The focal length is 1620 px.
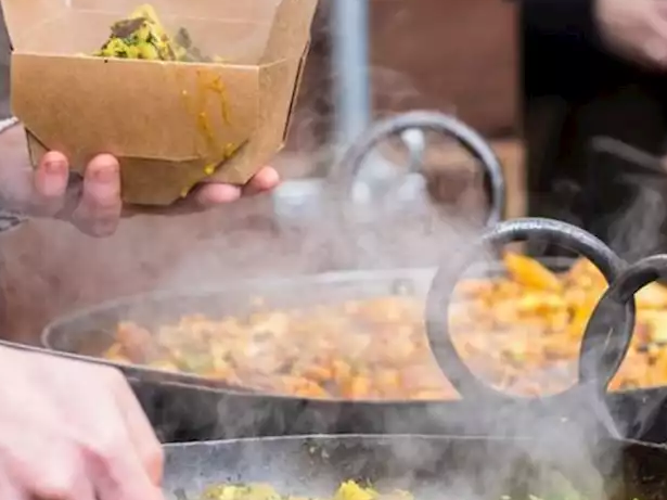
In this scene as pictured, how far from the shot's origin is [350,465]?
4.08ft

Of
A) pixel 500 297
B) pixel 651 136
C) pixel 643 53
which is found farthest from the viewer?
pixel 651 136

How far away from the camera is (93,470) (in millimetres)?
887

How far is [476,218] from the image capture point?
2.16 m

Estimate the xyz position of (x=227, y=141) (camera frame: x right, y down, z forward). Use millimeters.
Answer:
(-80, -82, 1231)

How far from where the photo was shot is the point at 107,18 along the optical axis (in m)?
1.35

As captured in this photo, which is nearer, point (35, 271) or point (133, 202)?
point (133, 202)

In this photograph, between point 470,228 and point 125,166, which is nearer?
point 125,166

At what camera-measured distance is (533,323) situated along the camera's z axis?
1881 millimetres

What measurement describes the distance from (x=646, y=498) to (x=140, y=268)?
109 cm

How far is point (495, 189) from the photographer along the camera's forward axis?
1910mm

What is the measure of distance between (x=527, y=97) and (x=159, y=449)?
146 inches

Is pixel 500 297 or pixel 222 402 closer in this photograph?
pixel 222 402

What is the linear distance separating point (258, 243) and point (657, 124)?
2.76 meters

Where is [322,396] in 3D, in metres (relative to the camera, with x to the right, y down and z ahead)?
(-0.01, 0.14, 1.51)

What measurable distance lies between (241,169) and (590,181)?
1.51m

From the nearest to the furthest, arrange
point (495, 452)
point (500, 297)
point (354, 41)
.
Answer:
point (495, 452) → point (500, 297) → point (354, 41)

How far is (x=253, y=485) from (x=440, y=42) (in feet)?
6.75

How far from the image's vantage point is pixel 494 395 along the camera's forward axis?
131cm

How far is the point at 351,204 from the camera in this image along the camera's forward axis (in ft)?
6.87

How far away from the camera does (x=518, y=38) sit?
13.7ft

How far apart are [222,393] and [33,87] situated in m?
0.33

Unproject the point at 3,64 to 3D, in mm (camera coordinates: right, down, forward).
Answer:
(-352, -198, 1749)
